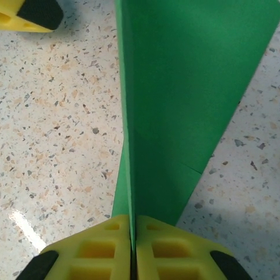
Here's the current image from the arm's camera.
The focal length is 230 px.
What left-right and up-down translation of the end effector aligns it with the paper plane near 187,87, leaving depth alone? Use a full sentence.
In the wrist camera view, aligning the jaws with the paper plane near 187,87 takes a move of 28 mm right and 45 mm up.
How much further along its pointing direction must the tool tip go to reach the level of the paper plane near 187,87? Use a full sentence.
For the fingertips to be even with the paper plane near 187,87, the arm must advance 50 mm.
